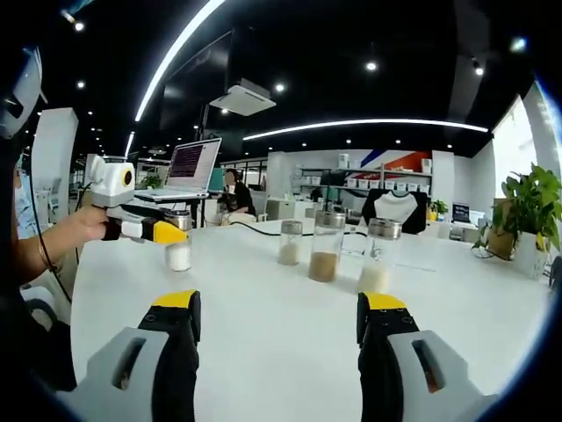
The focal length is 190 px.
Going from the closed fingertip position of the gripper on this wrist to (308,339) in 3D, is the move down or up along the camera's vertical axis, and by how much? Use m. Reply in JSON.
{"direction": "down", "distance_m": 0.080}

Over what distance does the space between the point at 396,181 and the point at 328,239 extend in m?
4.995

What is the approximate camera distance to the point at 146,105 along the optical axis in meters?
2.588

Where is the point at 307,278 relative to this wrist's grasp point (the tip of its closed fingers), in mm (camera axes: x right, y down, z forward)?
(43, 67, 192)

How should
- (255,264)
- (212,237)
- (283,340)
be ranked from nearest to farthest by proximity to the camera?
1. (283,340)
2. (255,264)
3. (212,237)

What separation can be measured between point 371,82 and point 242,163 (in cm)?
444.5

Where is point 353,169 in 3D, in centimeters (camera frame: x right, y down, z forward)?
(216.8, -118.8, 492.7)

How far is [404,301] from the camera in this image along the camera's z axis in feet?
0.725

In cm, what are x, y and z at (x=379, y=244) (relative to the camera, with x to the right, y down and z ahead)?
(14.7, 4.9, 23.7)

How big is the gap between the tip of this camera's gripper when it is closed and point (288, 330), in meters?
0.092

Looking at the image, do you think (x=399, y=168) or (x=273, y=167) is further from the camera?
(x=273, y=167)

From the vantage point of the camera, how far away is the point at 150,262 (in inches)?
11.45

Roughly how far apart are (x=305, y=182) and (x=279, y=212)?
2319 mm

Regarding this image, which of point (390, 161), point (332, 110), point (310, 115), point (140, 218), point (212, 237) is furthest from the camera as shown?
point (390, 161)

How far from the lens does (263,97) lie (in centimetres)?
277.9

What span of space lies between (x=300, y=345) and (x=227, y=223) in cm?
193.2

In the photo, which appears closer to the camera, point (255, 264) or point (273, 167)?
point (255, 264)

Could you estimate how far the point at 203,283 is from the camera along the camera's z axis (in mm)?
260

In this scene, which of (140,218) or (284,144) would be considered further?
(284,144)

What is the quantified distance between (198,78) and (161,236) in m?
0.764

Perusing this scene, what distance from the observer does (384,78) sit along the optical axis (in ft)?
6.685

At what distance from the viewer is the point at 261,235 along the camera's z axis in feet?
2.063

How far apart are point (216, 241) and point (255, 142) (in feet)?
19.091

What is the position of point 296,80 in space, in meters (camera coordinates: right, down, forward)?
(0.322, -2.242, 2.624)

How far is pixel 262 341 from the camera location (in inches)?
6.08

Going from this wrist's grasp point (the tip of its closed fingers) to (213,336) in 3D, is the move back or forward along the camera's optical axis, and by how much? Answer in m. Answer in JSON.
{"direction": "forward", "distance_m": 0.023}

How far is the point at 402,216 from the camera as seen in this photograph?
0.939 metres
